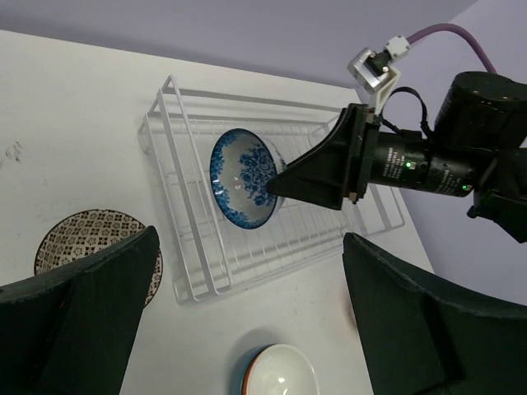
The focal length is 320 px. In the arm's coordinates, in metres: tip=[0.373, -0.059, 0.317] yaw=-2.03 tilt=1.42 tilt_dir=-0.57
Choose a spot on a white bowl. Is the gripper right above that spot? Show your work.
White bowl: at (280, 374)
Going straight down, the gripper lands at: (102, 316)
Error right in the image ~ 0.242 m
Error up in the image ~ -0.057 m
Image right, in the arm's axes = (cos(yaw), sin(yaw)) = (cos(-2.03), sin(-2.03)) = (-0.443, -0.896)
Image up, in the arm's axes = (-sin(yaw), cos(yaw)) = (0.896, -0.443)
Move = error right * image right + error up * image up = 0.242 * (-0.443, -0.896) + (-0.057) * (0.896, -0.443) = (-0.158, -0.192) m
New position = tip + move = (0.373, -0.059) + (-0.158, -0.192) = (0.215, -0.251) m
Length of the move = sqrt((-0.158)**2 + (-0.192)**2) = 0.249 m
Lined up (within 0.02 m)? 0.249 >= 0.02, so no
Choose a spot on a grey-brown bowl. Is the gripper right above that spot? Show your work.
Grey-brown bowl: at (90, 243)
Going straight down, the gripper lands at: (102, 316)
Error right in the image ~ -0.036 m
Error up in the image ~ 0.070 m
Image right, in the arm's axes = (cos(yaw), sin(yaw)) = (cos(-2.03), sin(-2.03)) = (-0.443, -0.896)
Image up, in the arm's axes = (-sin(yaw), cos(yaw)) = (0.896, -0.443)
Move = error right * image right + error up * image up = -0.036 * (-0.443, -0.896) + 0.070 * (0.896, -0.443) = (0.079, 0.001) m
New position = tip + move = (0.373, -0.059) + (0.079, 0.001) = (0.452, -0.058) m
Length of the move = sqrt(0.079**2 + 0.001**2) = 0.079 m
Lined up (within 0.02 m)? 0.079 >= 0.02, so no
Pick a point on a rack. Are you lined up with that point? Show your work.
Rack: at (180, 247)
Going straight down, the gripper lands at: (102, 316)
Error right in the image ~ 0.079 m
Error up in the image ~ 0.100 m
Image right, in the arm's axes = (cos(yaw), sin(yaw)) = (cos(-2.03), sin(-2.03)) = (-0.443, -0.896)
Image up, in the arm's axes = (-sin(yaw), cos(yaw)) = (0.896, -0.443)
Move = error right * image right + error up * image up = 0.079 * (-0.443, -0.896) + 0.100 * (0.896, -0.443) = (0.055, -0.115) m
New position = tip + move = (0.373, -0.059) + (0.055, -0.115) = (0.428, -0.174) m
Length of the move = sqrt(0.055**2 + (-0.115)**2) = 0.127 m
Lined up (within 0.02 m)? 0.127 >= 0.02, so no
